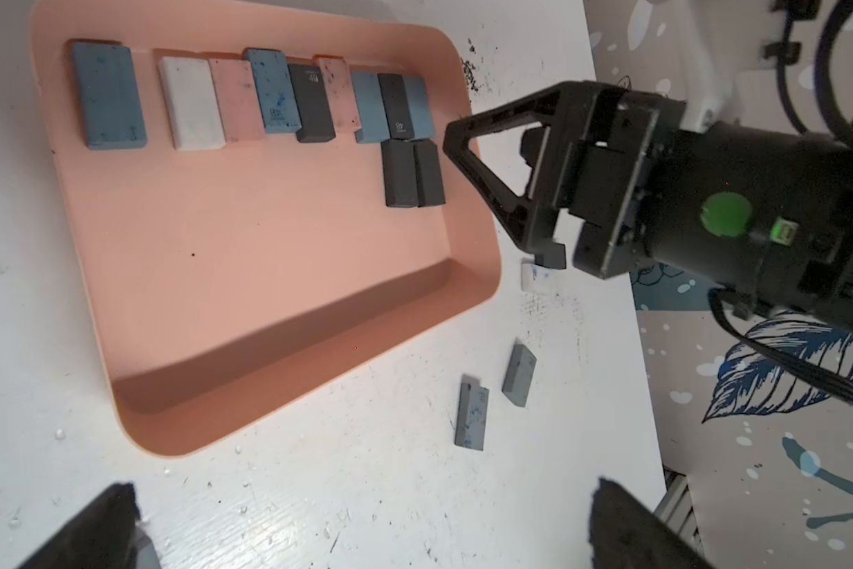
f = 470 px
Query: Could you tell me how long the blue-stained grey eraser @ (x=102, y=62) is in the real world?
Result: 1.8 in.
Query: Judging from the image, how far is the black eraser @ (x=305, y=77) from the blue-stained grey eraser @ (x=102, y=62)?
Result: 4.5 in.
Query: Camera distance of the black eraser @ (x=305, y=77)?
Result: 11.4 in.
